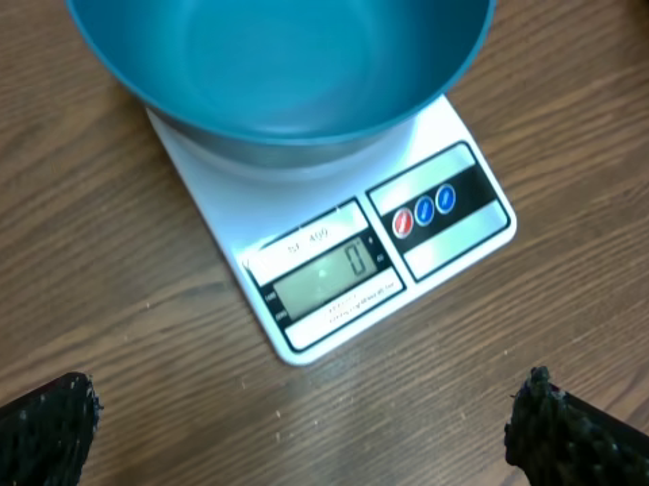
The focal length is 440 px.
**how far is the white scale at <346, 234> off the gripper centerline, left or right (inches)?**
Right: 0.7 inches

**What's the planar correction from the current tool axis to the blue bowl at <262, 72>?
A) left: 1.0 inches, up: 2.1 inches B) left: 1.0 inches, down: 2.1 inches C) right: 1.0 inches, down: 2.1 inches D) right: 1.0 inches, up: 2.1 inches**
A

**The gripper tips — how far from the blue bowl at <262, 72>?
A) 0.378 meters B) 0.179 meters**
B

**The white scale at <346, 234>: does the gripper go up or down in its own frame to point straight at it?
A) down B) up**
A

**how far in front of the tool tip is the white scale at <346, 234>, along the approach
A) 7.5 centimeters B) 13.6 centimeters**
B

